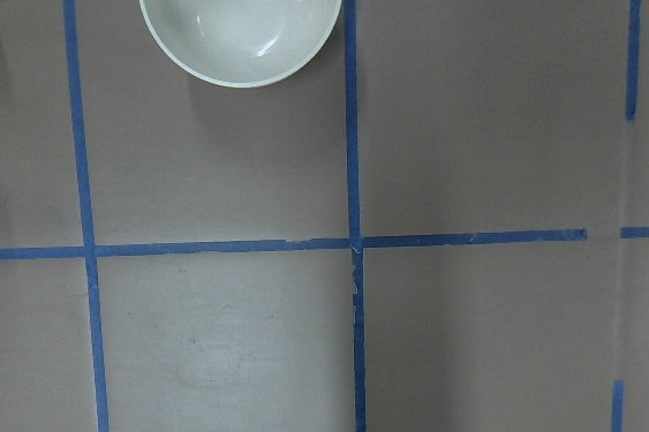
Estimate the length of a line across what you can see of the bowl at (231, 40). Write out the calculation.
Real size ≈ 13.0 cm
Opposite edges: (157, 41), (324, 41)
Size in the image = 324 - 157 = 167 px
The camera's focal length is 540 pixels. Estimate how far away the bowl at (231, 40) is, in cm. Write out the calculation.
Depth = focal length · real size / size in the image = 540 · 13.0 / 167 = 42.0 cm
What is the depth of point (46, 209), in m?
0.482
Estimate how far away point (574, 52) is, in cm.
45.3
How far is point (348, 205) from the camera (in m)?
0.480
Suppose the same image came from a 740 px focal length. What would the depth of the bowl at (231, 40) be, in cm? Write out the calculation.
Depth = focal length · real size / size in the image = 740 · 13.0 / 167 = 57.6 cm
